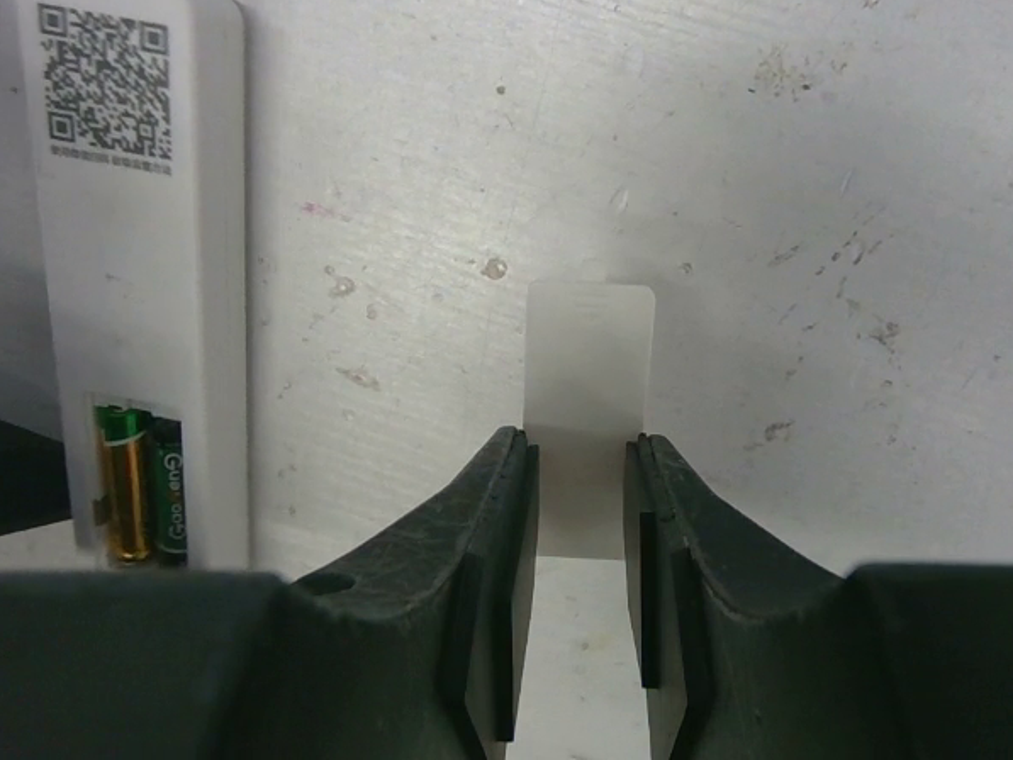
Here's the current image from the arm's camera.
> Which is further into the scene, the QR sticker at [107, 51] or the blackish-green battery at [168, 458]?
the blackish-green battery
